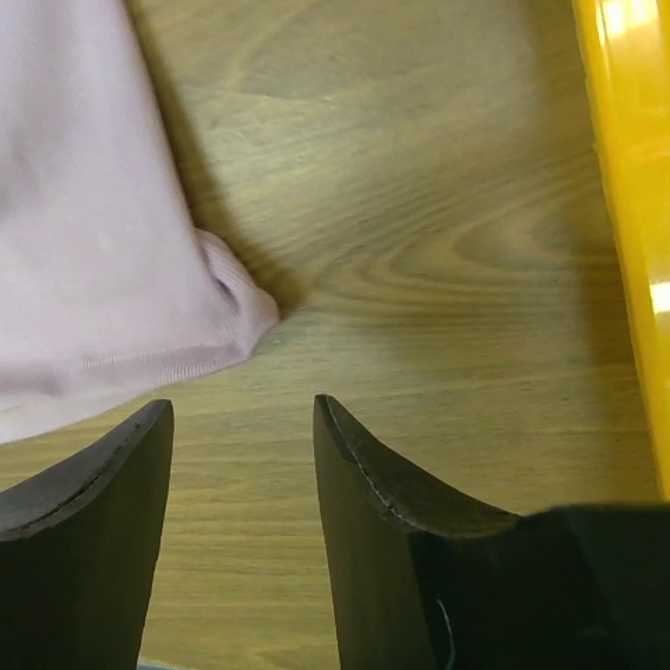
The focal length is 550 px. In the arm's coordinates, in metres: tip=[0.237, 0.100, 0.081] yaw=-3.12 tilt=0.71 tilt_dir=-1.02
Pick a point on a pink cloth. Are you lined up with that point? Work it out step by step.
Pink cloth: at (17, 278)
Where the gripper would land if it went straight down: (308, 352)
Gap right in the image ~ -0.133 m
Gap up in the image ~ 0.020 m
Image right, in the arm's axes = (cos(yaw), sin(yaw)) = (cos(-3.12), sin(-3.12)) = (-1.000, -0.022)
Image up, in the arm's axes = (-sin(yaw), cos(yaw)) = (0.022, -1.000)
Move = gap right * image right + gap up * image up = -0.133 * (-1.000, -0.022) + 0.020 * (0.022, -1.000) = (0.133, -0.017) m
Goal = tip + move = (0.237, 0.100) + (0.133, -0.017) = (0.370, 0.083) m
Distance to move = sqrt(0.133**2 + (-0.017)**2) = 0.134 m
Lined up (within 0.02 m)? 0.134 >= 0.02, so no
